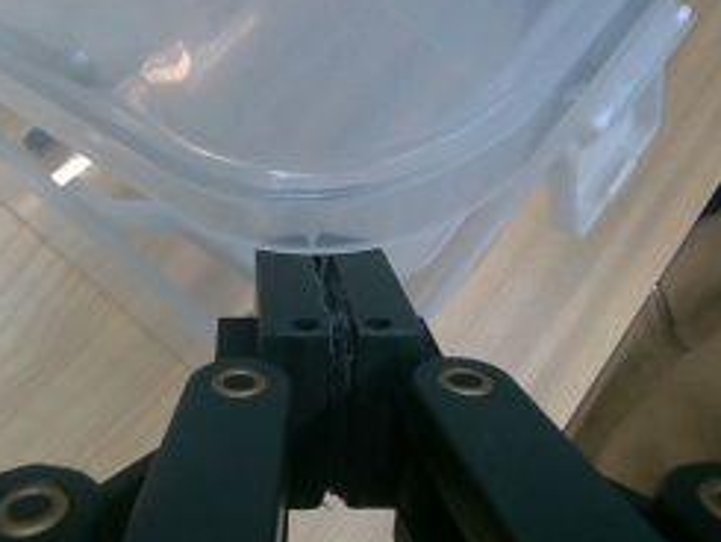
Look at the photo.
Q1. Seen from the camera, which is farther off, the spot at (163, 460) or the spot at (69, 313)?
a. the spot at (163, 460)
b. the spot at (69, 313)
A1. b.

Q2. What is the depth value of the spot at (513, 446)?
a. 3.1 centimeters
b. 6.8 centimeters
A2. b.

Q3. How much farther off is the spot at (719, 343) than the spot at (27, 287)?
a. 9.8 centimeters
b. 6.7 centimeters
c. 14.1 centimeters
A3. b.

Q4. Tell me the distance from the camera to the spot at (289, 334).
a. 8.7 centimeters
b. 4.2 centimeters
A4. a.

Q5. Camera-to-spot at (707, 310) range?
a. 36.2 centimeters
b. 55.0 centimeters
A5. a.

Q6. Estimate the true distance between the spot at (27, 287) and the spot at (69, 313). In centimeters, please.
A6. 2.0 centimeters.

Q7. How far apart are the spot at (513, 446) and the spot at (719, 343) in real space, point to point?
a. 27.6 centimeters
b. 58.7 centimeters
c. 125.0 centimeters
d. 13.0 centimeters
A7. a.

